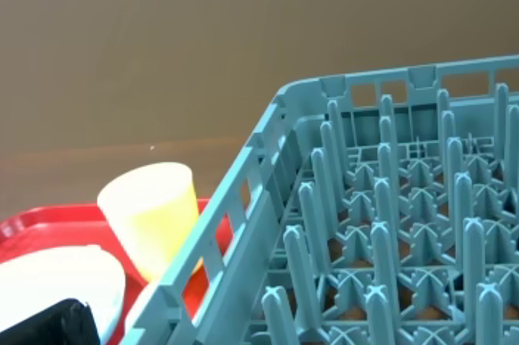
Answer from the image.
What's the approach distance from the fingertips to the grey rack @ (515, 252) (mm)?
212 millimetres
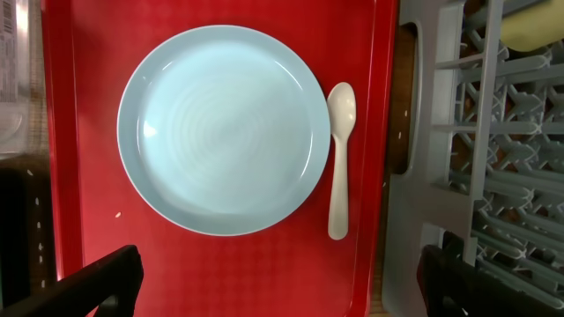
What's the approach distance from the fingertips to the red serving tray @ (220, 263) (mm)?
140 millimetres
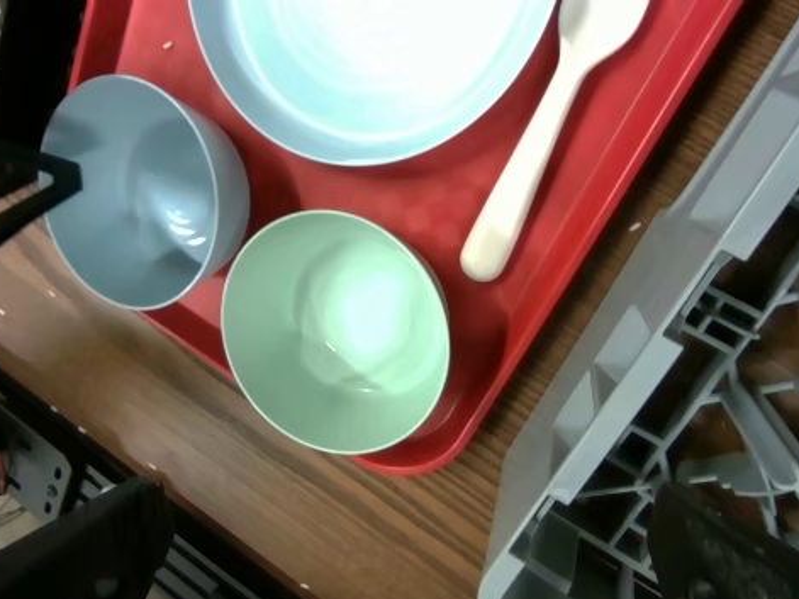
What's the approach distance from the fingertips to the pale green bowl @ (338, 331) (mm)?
202 millimetres
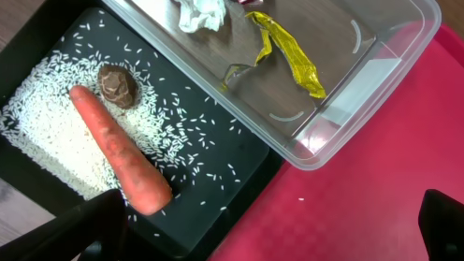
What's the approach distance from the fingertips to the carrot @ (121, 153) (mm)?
171 millimetres
